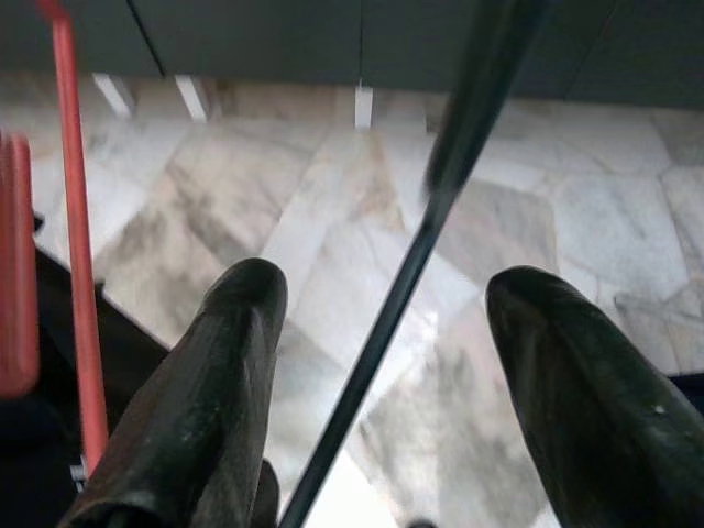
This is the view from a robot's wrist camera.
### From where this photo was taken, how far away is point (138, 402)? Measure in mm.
61 millimeters

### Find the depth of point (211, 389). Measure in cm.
5.9 centimeters

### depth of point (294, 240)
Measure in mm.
924 millimeters

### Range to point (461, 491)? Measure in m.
0.737 meters

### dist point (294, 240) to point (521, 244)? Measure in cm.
46.8 centimeters

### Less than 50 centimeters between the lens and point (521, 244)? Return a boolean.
false

